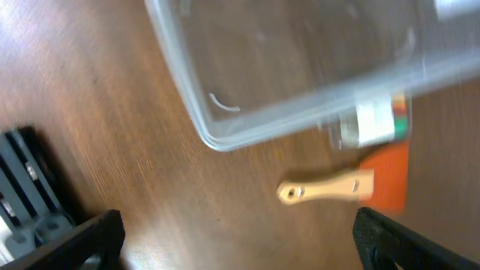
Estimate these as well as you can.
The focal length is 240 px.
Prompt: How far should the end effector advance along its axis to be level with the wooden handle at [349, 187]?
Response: 18.7 cm

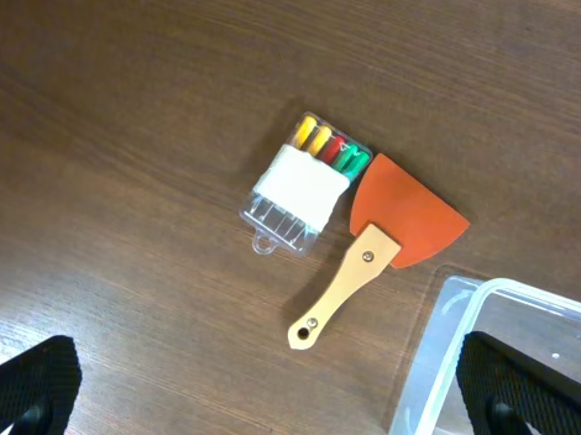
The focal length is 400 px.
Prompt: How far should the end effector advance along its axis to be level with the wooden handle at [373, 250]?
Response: 22.8 cm

